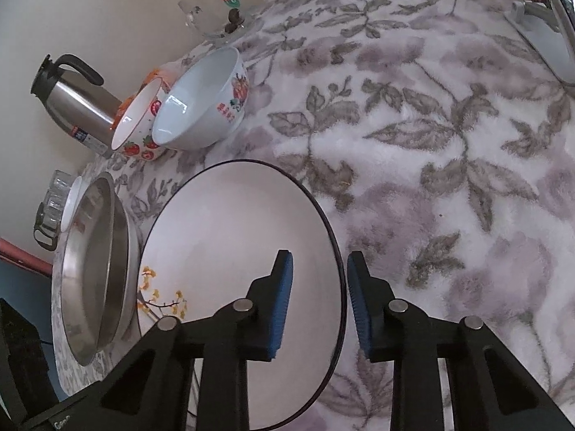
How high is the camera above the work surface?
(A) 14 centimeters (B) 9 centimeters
A
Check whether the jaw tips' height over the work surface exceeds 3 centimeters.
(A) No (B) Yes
A
